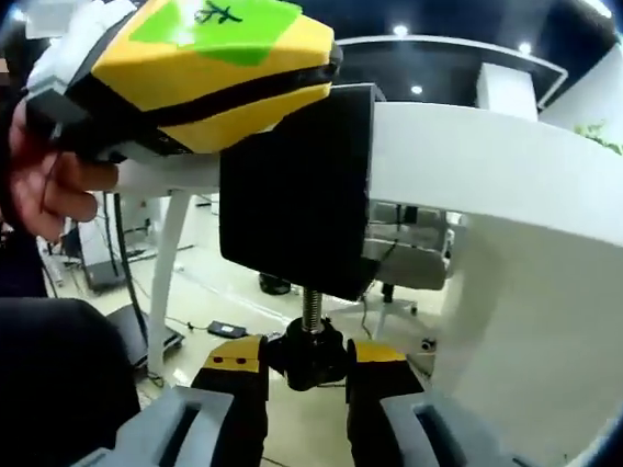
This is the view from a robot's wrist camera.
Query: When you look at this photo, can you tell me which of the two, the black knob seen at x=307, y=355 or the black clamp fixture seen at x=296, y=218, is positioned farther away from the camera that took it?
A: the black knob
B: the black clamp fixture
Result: A
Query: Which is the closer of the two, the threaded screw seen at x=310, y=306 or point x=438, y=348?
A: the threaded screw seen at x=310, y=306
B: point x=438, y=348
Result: A
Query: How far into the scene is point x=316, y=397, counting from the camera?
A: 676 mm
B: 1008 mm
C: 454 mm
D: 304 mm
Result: A
